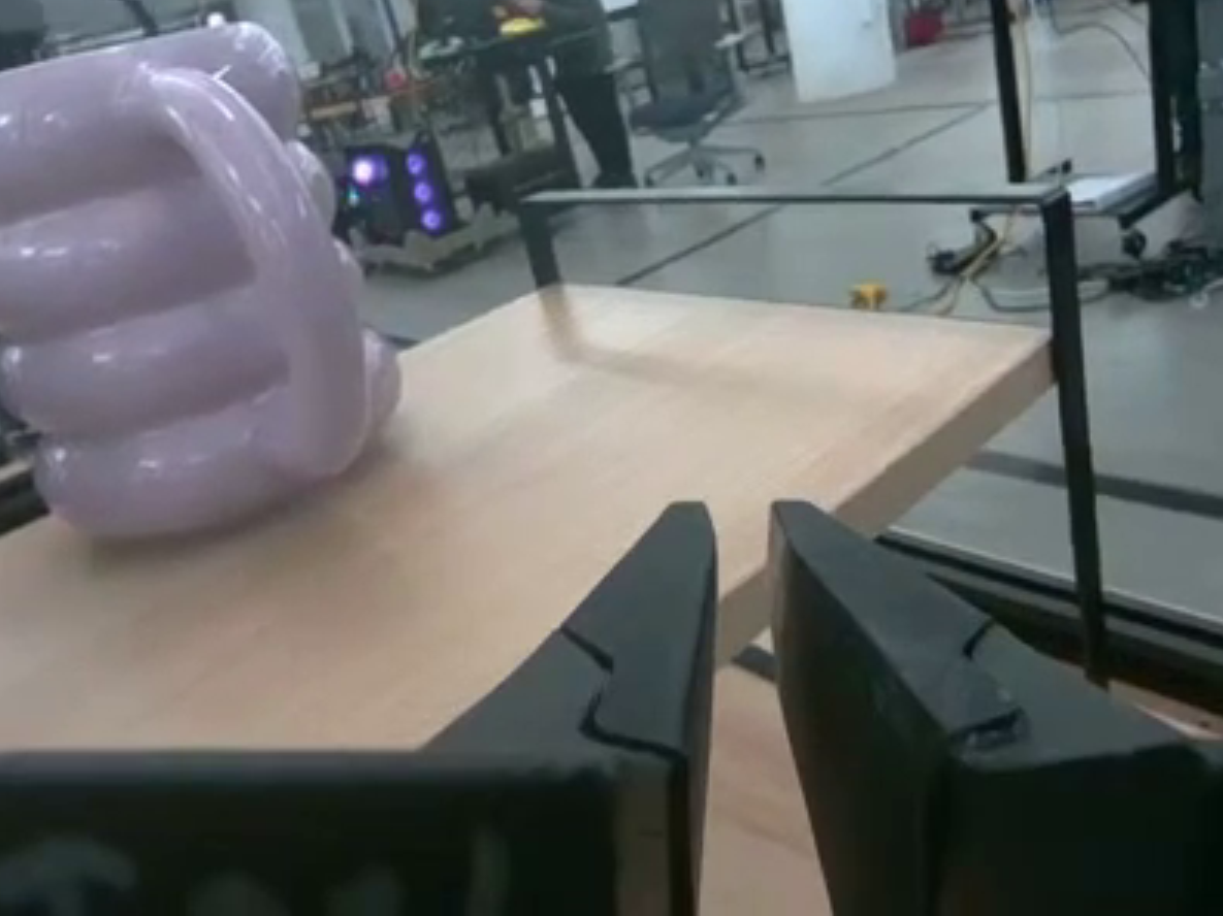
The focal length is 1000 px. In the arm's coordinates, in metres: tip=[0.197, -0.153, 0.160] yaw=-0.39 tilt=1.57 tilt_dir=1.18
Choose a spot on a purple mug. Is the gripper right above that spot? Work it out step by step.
Purple mug: pixel (143, 267)
Spot straight below the gripper: (779, 777)
Gap right in the image ≈ -0.112 m
Gap up in the image ≈ 0.104 m
Image right, in the arm's axes = (cos(yaw), sin(yaw)) = (cos(-0.39), sin(-0.39)) = (0.925, -0.380)
Image up, in the arm's axes = (-sin(yaw), cos(yaw)) = (0.380, 0.925)
Move = gap right × image right + gap up × image up = -0.112 × (0.925, -0.380) + 0.104 × (0.380, 0.925) = (-0.064, 0.139) m
Target = tip + move = (0.197, -0.153) + (-0.064, 0.139) = (0.133, -0.014) m
Length of the move = √((-0.064)² + 0.139²) = 0.153 m
Lined up (within 0.02 m)? 0.153 ≥ 0.02, so no
